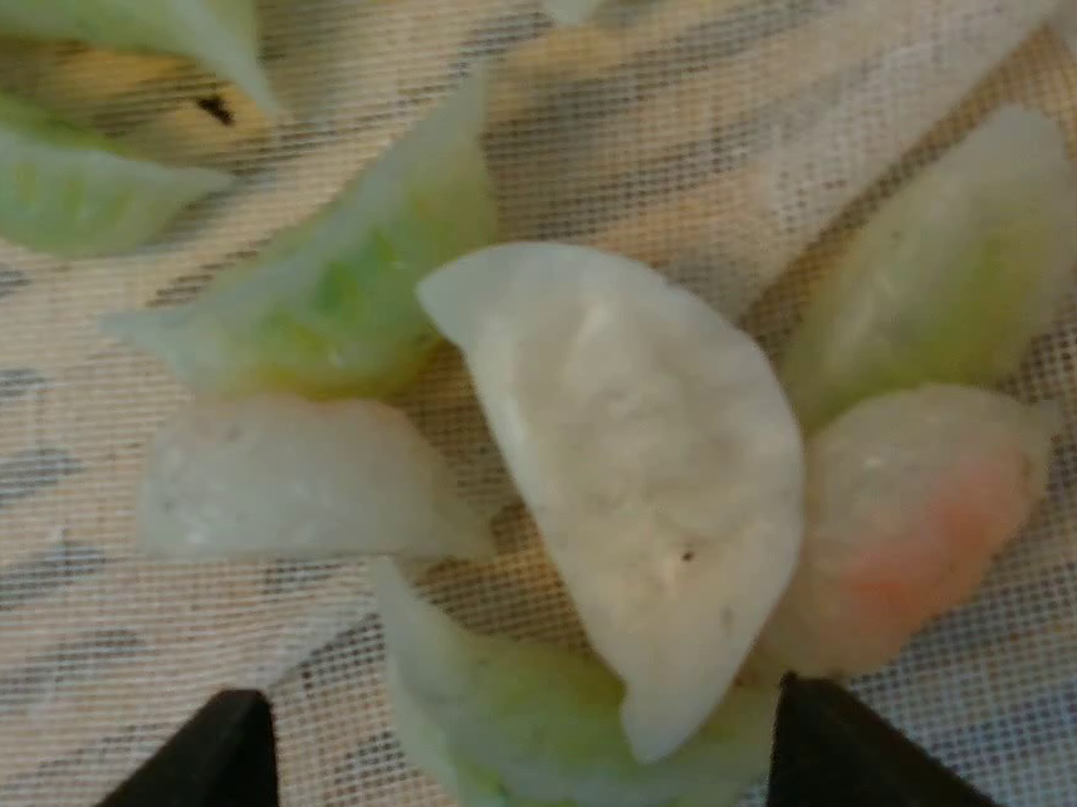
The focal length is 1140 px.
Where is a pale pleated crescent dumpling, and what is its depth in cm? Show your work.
Pixel: (634, 404)
Endpoints: (553, 244), (746, 653)
Span in pixels = √((746 − 553)² + (653 − 244)²) = 452 px
Actual span ≈ 5.3 cm
Depth = focal length × actual span ÷ span in pixels = 1140 × 5.3 ÷ 452 = 13.4 cm
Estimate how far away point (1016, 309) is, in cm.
13.4
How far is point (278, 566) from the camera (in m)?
0.161
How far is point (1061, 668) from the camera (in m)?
0.143
